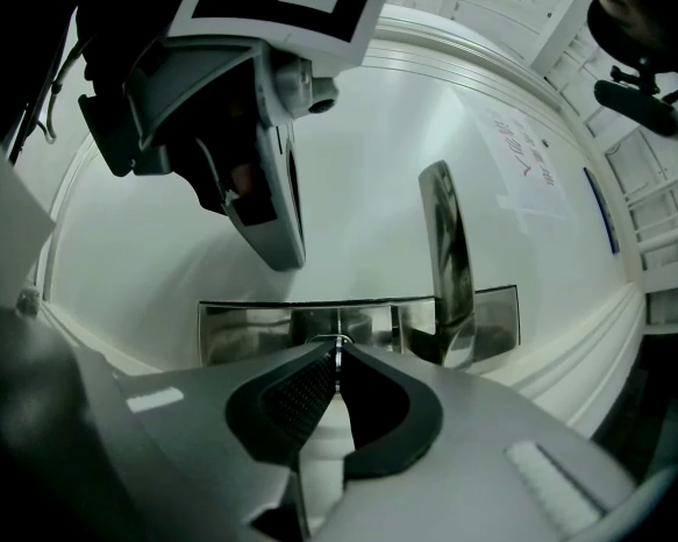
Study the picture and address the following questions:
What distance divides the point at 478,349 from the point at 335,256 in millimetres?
165

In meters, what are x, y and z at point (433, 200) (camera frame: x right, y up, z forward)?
(0.059, 0.043, 0.096)

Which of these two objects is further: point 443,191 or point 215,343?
point 215,343

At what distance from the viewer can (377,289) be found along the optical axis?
150mm

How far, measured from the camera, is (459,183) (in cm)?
16.6

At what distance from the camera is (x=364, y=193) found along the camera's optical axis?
0.165m

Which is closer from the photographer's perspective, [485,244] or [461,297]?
[461,297]

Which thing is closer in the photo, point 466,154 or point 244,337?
point 244,337

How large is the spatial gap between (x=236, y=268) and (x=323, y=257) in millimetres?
84

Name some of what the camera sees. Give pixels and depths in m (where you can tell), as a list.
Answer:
- thin metal key (339, 355)
- steel lock plate (250, 332): 0.142 m
- lever handle (448, 259): 0.088 m

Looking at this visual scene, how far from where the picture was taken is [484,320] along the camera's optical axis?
138 mm

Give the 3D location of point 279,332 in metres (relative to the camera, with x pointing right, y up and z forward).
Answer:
(-0.050, -0.052, 0.142)

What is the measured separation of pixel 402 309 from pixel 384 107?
271mm

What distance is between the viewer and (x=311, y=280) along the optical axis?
152 millimetres

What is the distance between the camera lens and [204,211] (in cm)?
16.3

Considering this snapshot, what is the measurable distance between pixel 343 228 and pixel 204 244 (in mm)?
146

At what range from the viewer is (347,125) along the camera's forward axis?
0.181 metres

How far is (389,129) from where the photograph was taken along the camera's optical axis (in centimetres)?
17.9
